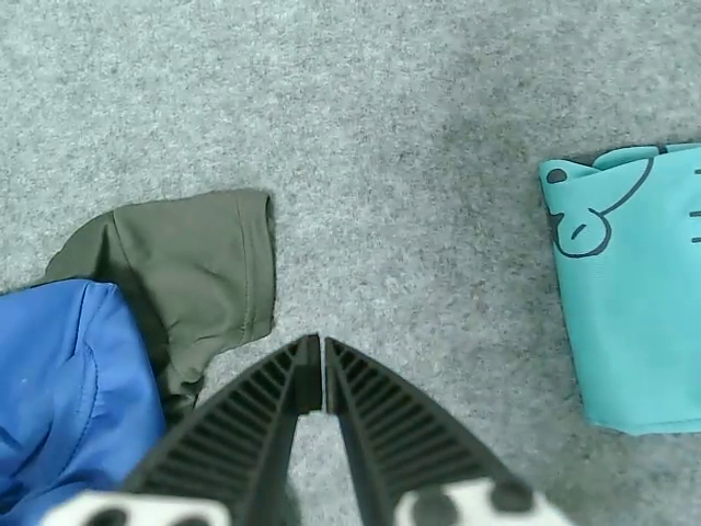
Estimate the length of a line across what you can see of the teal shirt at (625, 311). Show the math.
Real size ≈ 14.7 cm
Opposite edges: (619, 149), (631, 433)
Size in pixels = sqrt((631 - 619)^2 + (433 - 149)^2) = 284 px
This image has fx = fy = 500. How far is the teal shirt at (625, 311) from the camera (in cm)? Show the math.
Depth = focal length * real size / size in pixels = 500 * 14.7 / 284 = 25.9 cm
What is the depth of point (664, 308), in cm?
25.1
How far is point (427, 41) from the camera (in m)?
0.26
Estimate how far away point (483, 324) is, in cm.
27.3
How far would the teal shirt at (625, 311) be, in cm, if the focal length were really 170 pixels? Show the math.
Depth = focal length * real size / size in pixels = 170 * 14.7 / 284 = 8.8 cm
